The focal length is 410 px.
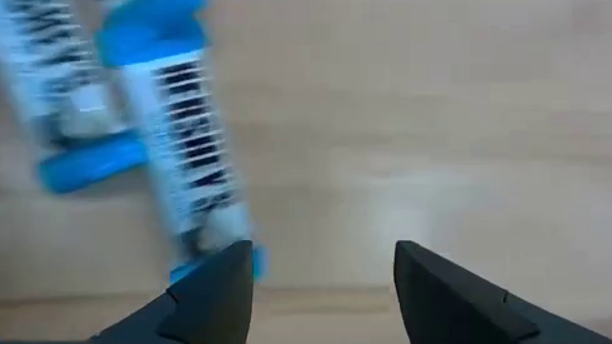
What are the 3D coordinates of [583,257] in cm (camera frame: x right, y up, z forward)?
(12.7, -3.9, 18.7)

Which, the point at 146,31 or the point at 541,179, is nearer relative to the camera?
the point at 146,31

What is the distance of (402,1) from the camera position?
163 millimetres

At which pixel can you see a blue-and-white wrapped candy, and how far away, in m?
[176, 138], 0.140 m

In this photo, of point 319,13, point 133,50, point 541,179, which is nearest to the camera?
point 133,50

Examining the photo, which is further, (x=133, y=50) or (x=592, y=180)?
(x=592, y=180)

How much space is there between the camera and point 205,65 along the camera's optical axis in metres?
0.149

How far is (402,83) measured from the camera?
6.48 inches

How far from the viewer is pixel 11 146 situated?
137 millimetres

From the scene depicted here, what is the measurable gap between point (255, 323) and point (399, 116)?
10.0 centimetres

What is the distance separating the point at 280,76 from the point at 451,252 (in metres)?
0.102

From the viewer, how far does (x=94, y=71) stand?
5.24 inches

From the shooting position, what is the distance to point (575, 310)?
187 mm

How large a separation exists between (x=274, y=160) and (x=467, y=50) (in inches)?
3.59

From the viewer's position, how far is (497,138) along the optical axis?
174 millimetres

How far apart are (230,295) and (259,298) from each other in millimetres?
85

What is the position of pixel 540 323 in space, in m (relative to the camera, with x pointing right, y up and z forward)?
(0.037, -0.024, 0.063)

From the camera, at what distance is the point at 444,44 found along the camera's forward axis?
0.548 ft
